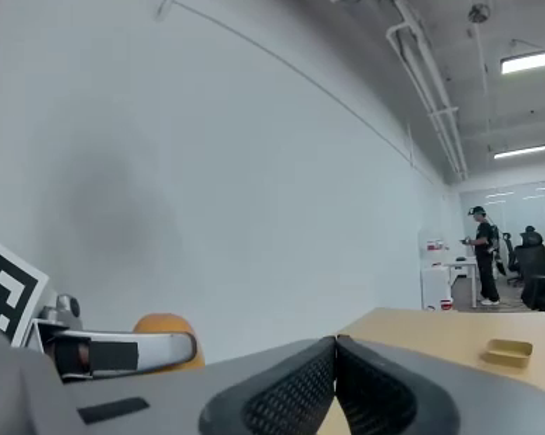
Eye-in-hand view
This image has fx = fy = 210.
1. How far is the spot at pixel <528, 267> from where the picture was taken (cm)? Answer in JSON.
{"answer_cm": 104.1}
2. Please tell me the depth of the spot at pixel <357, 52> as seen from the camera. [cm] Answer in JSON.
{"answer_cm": 155.7}
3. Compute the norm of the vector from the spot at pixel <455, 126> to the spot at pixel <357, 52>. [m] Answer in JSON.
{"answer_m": 1.724}
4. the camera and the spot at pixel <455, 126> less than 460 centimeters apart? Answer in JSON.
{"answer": true}
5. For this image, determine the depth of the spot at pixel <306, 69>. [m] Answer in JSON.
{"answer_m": 1.042}
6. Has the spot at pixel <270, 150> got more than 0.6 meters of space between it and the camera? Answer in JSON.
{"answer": true}
